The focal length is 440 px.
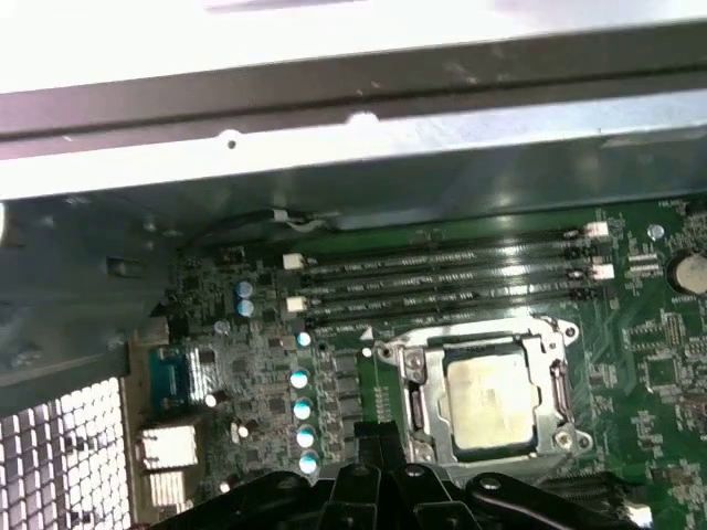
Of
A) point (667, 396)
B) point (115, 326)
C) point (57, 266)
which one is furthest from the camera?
point (667, 396)

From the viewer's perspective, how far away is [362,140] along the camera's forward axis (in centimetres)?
7.6

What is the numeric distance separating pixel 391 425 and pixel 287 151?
4.38 inches

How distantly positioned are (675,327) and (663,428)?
52 millimetres

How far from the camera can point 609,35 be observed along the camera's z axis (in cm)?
7.6

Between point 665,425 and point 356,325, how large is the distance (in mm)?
166

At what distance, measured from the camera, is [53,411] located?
0.464 feet

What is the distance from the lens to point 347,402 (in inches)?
8.43

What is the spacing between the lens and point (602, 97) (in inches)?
2.99

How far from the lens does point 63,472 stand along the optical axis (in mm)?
143

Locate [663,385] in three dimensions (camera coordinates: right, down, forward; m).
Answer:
(0.160, 0.060, 0.222)

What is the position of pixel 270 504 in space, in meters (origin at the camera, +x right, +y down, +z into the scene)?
(-0.019, 0.054, 0.100)

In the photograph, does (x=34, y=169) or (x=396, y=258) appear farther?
(x=396, y=258)

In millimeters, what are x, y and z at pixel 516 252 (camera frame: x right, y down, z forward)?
(84, -9, 223)

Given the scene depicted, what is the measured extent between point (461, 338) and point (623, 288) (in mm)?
89

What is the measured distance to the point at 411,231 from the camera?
22.4 centimetres

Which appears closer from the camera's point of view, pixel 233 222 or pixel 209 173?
pixel 209 173

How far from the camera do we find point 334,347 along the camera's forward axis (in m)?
0.22

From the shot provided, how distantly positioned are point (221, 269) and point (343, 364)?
0.08m

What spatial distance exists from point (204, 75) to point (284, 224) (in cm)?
12.5

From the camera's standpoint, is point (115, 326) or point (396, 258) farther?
point (396, 258)

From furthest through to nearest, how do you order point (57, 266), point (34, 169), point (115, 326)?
point (115, 326), point (57, 266), point (34, 169)

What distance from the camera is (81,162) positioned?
0.07 meters
